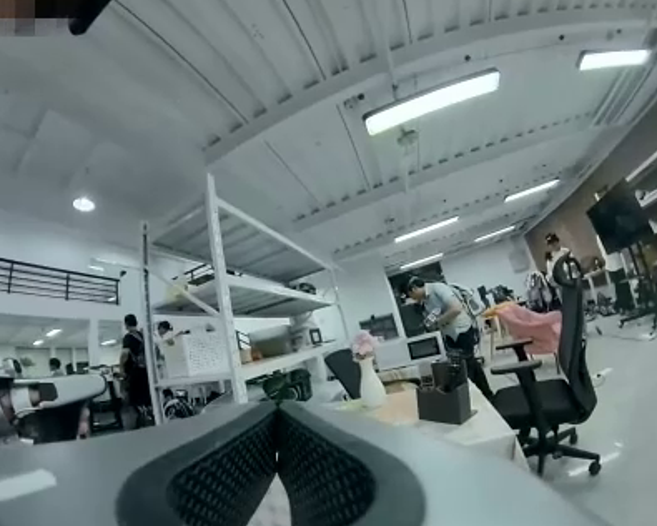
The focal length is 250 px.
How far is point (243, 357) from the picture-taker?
1.598 m

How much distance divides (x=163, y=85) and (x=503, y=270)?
6.417m

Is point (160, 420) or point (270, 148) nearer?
point (160, 420)

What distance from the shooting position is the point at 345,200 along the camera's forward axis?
3.681 meters

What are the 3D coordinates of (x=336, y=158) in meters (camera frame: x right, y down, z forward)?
(0.116, -1.167, 2.765)

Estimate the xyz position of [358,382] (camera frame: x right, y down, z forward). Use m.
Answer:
(0.227, 0.816, 1.650)

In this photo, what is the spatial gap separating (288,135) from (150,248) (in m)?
1.617

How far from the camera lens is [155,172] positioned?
6.585 ft

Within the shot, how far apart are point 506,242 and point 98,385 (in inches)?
262.32

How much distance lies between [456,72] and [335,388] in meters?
3.111

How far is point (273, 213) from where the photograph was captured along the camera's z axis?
346.2 cm

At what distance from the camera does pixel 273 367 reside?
114.9 centimetres

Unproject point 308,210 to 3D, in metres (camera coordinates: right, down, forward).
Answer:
(-0.282, -0.776, 3.683)

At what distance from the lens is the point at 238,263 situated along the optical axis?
2078 millimetres

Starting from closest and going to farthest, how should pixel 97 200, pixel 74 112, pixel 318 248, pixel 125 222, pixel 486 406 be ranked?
pixel 486 406 < pixel 74 112 < pixel 97 200 < pixel 125 222 < pixel 318 248

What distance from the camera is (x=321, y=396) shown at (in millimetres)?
1895

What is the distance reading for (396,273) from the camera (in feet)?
18.052

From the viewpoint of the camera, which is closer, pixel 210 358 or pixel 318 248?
pixel 210 358

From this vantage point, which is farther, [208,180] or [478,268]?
[478,268]

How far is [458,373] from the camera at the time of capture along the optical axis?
2.171ft

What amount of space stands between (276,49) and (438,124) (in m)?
1.956

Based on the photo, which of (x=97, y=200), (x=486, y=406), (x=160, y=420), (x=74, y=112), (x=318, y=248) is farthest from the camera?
(x=318, y=248)

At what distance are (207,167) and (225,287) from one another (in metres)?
1.503
